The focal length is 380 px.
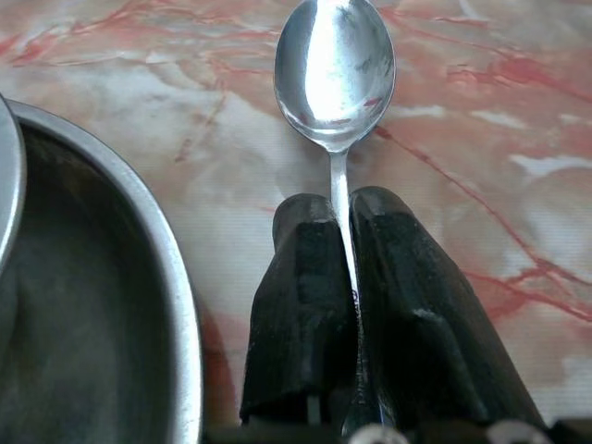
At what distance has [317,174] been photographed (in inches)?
5.47

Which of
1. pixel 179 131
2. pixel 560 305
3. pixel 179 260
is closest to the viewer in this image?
pixel 179 260

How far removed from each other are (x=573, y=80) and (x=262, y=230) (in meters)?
0.17

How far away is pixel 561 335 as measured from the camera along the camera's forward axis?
0.341 feet

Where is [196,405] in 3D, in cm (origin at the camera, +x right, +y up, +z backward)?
(-1.8, -3.5, -6.9)

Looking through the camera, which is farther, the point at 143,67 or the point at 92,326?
the point at 143,67

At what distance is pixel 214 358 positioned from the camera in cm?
10.0

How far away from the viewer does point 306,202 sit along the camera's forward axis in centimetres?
10.2

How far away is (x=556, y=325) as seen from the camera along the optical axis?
106 millimetres

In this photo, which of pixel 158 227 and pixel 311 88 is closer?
pixel 158 227

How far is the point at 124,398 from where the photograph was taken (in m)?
0.09

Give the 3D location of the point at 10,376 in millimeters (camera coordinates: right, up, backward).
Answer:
(-77, -43, -99)

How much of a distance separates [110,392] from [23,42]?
0.20 m

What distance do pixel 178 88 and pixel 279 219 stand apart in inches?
4.02

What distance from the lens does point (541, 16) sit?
217mm

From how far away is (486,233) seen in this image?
12.4cm

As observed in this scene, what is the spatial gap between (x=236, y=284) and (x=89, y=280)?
4.3 cm

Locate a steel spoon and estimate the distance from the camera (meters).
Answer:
[334,69], 0.125 meters
